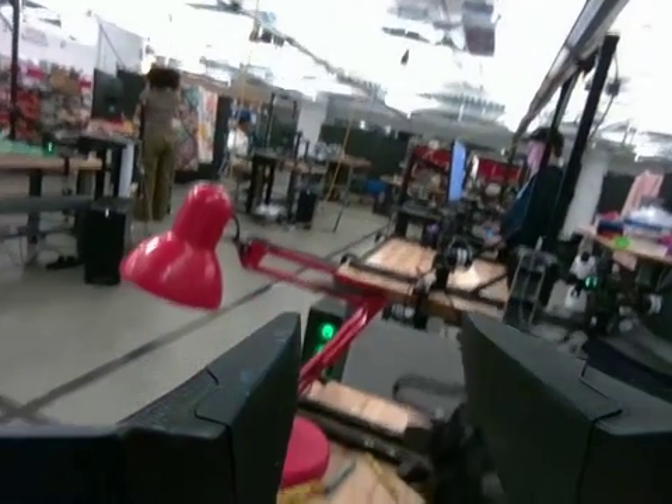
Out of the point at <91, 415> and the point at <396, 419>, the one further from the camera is the point at <91, 415>.
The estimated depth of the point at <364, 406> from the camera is 0.88 m.
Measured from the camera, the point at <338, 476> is 0.69 m away.
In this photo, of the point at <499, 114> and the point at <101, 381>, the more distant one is the point at <499, 114>.
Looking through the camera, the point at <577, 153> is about 1.64 m away.
